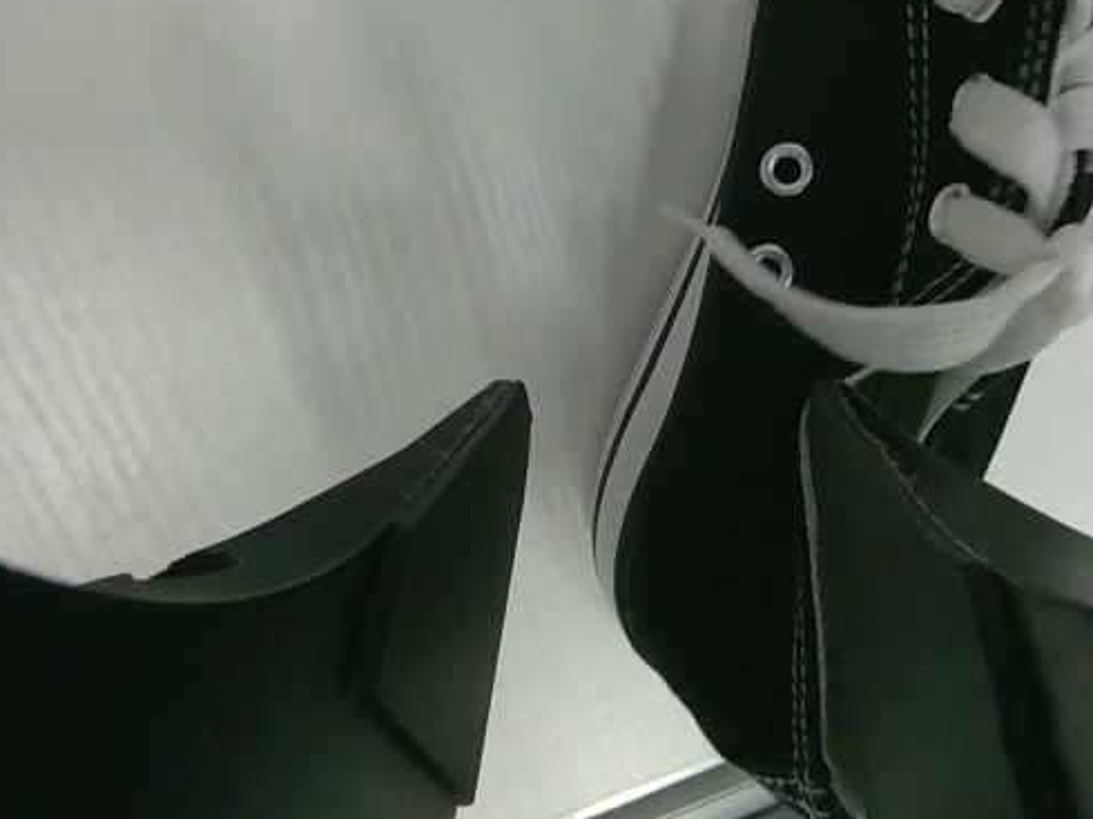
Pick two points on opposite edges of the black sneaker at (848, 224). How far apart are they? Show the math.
Physical span ≈ 5.9 cm
Edge pixels: (723, 182), (1080, 303)
Apparent span = sqrt((1080 - 723)^2 + (303 - 182)^2) = 377 px
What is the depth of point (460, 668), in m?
0.102
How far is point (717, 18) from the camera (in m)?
0.173
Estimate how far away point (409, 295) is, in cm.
16.9
